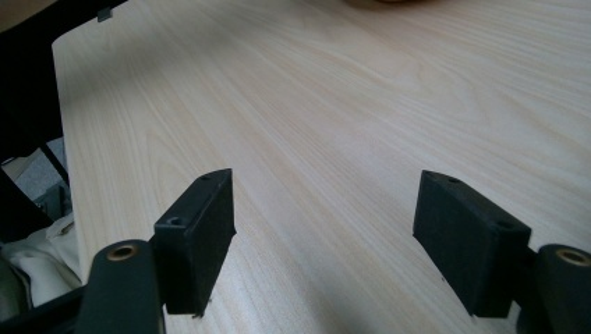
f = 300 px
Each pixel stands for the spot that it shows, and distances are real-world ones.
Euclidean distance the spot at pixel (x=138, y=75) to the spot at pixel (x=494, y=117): 31.3 centimetres.
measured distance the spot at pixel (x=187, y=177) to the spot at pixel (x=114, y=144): 9.2 centimetres.
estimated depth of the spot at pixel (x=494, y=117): 16.5 centimetres.
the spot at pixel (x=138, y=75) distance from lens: 30.9 centimetres.
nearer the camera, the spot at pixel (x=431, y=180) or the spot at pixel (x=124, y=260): The spot at pixel (x=124, y=260).
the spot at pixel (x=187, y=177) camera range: 19.9 centimetres.
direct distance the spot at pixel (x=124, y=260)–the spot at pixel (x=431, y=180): 8.2 centimetres.
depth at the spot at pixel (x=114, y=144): 24.5 centimetres.
